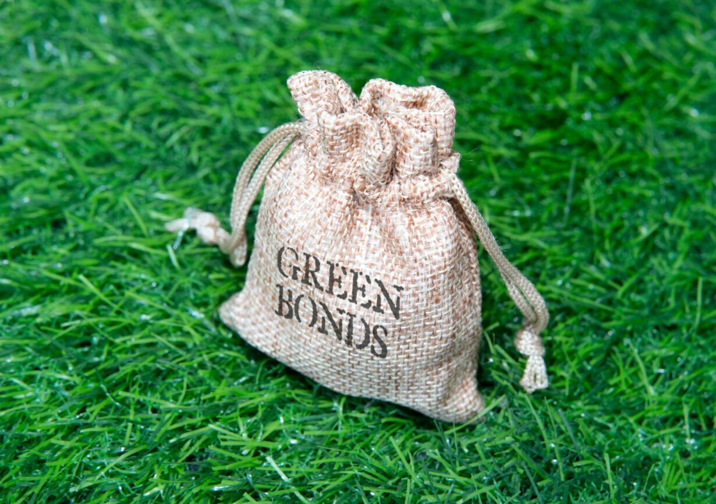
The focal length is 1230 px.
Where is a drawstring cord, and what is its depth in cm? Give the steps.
Pixel: (517, 294)
Edges: (452, 173), (547, 384)
Apparent size = sqrt((547 - 452)^2 + (384 - 173)^2) = 231 px
Real size: about 7.0 cm
Distance = focal length * real size / apparent size = 1230 * 7.0 / 231 = 37.3 cm
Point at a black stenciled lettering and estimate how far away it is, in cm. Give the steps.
Pixel: (339, 289)
Edges: (276, 263), (387, 330)
Apparent size = sqrt((387 - 276)^2 + (330 - 263)^2) = 130 px
Real size: about 3.7 cm
Distance = focal length * real size / apparent size = 1230 * 3.7 / 130 = 35.0 cm
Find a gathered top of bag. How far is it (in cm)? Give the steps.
Pixel: (376, 136)
Edges: (293, 99), (457, 165)
Apparent size = sqrt((457 - 293)^2 + (165 - 99)^2) = 177 px
Real size: about 4.9 cm
Distance = focal length * real size / apparent size = 1230 * 4.9 / 177 = 34.1 cm
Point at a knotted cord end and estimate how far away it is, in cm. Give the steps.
Pixel: (533, 360)
Edges: (526, 329), (537, 389)
Apparent size = sqrt((537 - 526)^2 + (389 - 329)^2) = 61 px
Real size: about 1.9 cm
Distance = focal length * real size / apparent size = 1230 * 1.9 / 61 = 38.3 cm
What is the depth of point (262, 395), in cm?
37.9
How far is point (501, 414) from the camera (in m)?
0.377
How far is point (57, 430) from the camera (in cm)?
37.0
